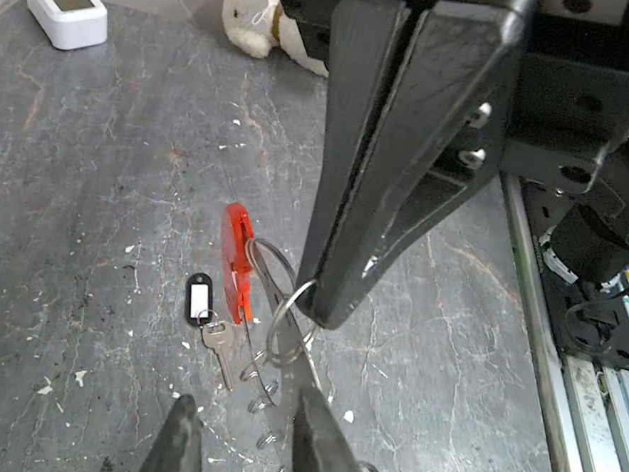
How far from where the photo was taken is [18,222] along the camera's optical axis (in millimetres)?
414

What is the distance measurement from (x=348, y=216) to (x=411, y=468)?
31.2 cm

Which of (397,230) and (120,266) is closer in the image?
(397,230)

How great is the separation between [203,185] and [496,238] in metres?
0.312

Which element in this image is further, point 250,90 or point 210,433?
point 250,90

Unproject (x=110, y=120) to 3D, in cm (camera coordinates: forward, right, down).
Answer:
(51.7, -23.8, -12.5)

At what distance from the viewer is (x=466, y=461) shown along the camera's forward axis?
39.7 cm

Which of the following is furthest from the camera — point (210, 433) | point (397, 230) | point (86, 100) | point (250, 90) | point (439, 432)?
point (250, 90)

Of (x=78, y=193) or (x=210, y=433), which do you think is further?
(x=78, y=193)

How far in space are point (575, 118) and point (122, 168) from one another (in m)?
0.437

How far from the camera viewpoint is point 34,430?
0.331m

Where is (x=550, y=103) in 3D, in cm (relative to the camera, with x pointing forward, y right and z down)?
(14.2, 6.5, -3.6)

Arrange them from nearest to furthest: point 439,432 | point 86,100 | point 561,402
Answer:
point 439,432, point 561,402, point 86,100

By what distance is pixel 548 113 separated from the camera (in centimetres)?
14.6

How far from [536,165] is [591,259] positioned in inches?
14.85

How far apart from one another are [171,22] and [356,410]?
555mm

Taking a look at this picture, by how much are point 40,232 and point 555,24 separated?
0.429 meters

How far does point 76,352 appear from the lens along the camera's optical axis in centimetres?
36.6

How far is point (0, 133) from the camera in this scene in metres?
0.469

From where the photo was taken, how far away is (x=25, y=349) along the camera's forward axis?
0.357 metres

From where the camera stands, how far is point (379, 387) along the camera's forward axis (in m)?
0.414

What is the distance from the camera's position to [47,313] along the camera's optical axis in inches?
14.84

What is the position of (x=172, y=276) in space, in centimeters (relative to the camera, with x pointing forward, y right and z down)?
(42.3, -12.8, 3.1)
